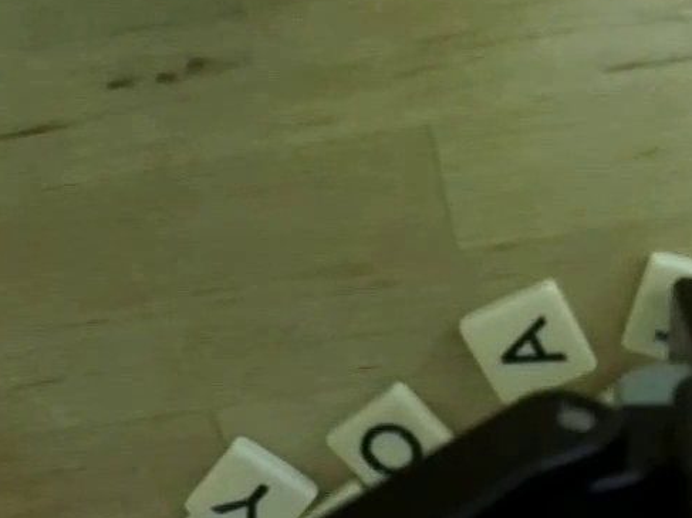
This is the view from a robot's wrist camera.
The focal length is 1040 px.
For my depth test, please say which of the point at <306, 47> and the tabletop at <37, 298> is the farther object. The tabletop at <37, 298>
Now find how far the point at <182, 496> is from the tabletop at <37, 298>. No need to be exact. 2 in
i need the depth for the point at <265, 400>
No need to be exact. 8 in
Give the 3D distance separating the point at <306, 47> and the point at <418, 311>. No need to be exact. 2 in
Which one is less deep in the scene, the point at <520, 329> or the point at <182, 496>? The point at <520, 329>
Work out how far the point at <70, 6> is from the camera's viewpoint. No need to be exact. 7 in
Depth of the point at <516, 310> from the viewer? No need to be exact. 7 in
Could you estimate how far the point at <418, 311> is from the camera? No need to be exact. 7 in
